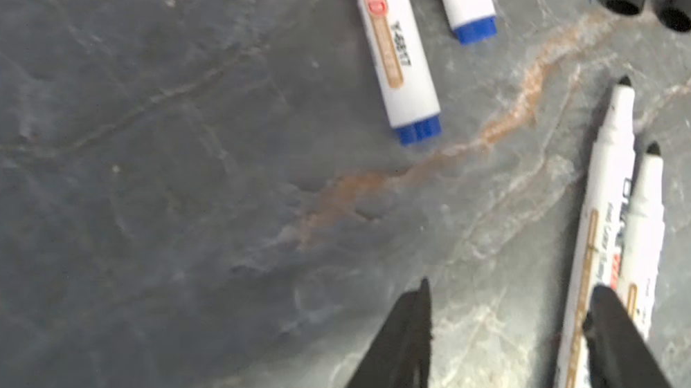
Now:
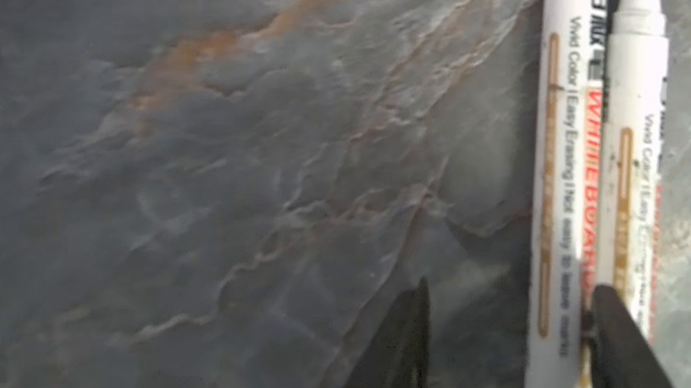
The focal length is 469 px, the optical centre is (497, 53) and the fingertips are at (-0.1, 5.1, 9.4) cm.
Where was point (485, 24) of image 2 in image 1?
[544, 191]
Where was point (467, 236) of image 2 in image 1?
[511, 350]
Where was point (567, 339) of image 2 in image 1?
out of view
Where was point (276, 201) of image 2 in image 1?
[387, 306]
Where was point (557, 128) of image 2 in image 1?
[590, 278]
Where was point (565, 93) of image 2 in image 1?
[598, 254]
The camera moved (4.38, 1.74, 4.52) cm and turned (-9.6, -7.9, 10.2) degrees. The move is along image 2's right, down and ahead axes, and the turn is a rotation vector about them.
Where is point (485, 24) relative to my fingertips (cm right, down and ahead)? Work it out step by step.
Match in image 1: (544, 191)
Lens distortion: small
Corrected for the turn = (544, 191) rotated by (9.6, 7.9, -10.2) degrees = (625, 96)
Disparity in x = 625 - 485 = 140 px
Pixels from centre = 625 - 497 = 128 px
Depth = (focal length * move right - pixels from centre * move ahead) / disparity = (469 * 4.38 - 128 * 4.52) / 140 = (2054.22 - 578.56) / 140 = 1475.66 / 140 = 10.5 cm
Right of the camera = (x - centre x) * depth / focal length = (485 - 497) * 10.5 / 469 = -0.3 cm
Down from the camera = (y - centre y) * depth / focal length = (24 - 53) * 10.5 / 469 = -0.6 cm
From the fingertips = (right, down, depth) - fingertips = (-0.3, -0.6, 10.5) - (-0.1, 5.1, 9.4) = (-0.2, -5.7, 1.1) cm
Would the fingertips close on that exact spot? no
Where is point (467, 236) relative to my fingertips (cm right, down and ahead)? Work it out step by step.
Match in image 1: (511, 350)
Lens distortion: small
Corrected for the turn = (511, 350) rotated by (9.6, 7.9, -10.2) degrees = (615, 243)
Disparity in x = 615 - 467 = 148 px
Pixels from centre = 615 - 497 = 118 px
Depth = (focal length * move right - pixels from centre * move ahead) / disparity = (469 * 4.38 - 118 * 4.52) / 148 = (2054.22 - 533.36) / 148 = 1520.86 / 148 = 10.3 cm
Right of the camera ~ -0.7 cm
Down from the camera ~ 3.8 cm
From the fingertips = (right, down, depth) - fingertips = (-0.7, 3.8, 10.3) - (-0.1, 5.1, 9.4) = (-0.6, -1.3, 0.9) cm
Would the fingertips close on that exact spot? maybe
